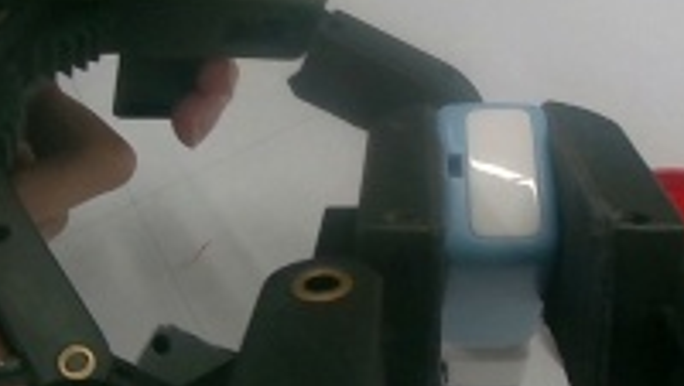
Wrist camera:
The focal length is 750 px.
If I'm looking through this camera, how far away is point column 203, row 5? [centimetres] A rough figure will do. Approximately 15 centimetres.
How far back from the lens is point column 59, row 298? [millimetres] Approximately 117 millimetres.
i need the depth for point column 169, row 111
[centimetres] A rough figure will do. Approximately 18 centimetres.
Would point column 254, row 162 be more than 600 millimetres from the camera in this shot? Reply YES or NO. NO.
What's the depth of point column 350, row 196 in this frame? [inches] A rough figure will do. Approximately 11 inches.
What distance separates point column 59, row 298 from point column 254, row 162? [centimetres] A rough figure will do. Approximately 18 centimetres.
